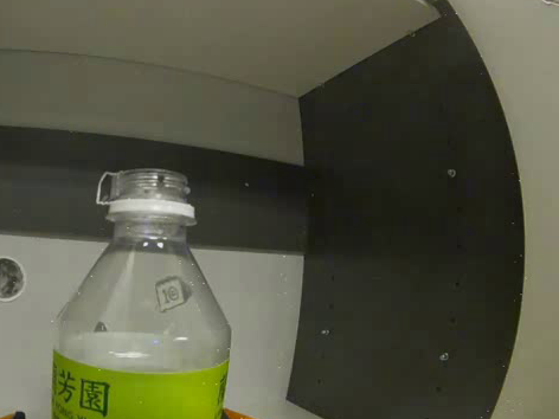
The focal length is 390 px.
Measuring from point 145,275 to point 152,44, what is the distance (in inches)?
12.71

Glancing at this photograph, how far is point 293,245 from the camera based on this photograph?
16.63 inches

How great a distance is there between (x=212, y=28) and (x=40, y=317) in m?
0.34

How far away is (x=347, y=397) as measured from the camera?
1.069ft

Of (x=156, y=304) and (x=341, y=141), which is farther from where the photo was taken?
(x=341, y=141)

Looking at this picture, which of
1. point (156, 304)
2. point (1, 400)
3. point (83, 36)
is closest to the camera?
point (156, 304)

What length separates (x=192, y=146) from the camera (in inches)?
14.49

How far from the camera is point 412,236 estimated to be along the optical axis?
1.017 feet

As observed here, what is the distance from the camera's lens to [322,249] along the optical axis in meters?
0.41

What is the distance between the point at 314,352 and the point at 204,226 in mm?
194

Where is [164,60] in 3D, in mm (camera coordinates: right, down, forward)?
(-108, -184, 367)

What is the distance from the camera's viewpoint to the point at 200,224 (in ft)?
1.18

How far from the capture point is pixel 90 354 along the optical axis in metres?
0.09

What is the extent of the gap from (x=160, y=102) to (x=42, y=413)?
1.222 feet

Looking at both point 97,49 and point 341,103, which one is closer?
point 97,49

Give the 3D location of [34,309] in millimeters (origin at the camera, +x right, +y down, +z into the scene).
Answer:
(-205, 98, 263)

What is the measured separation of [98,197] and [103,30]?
0.614ft

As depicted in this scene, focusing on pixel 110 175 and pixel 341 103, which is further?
pixel 341 103

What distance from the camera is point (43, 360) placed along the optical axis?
0.853ft

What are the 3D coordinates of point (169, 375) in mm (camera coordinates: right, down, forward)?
(-27, 51, 90)

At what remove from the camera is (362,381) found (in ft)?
1.04

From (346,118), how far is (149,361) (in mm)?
362

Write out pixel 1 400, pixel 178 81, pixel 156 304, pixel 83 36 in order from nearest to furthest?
1. pixel 156 304
2. pixel 1 400
3. pixel 83 36
4. pixel 178 81
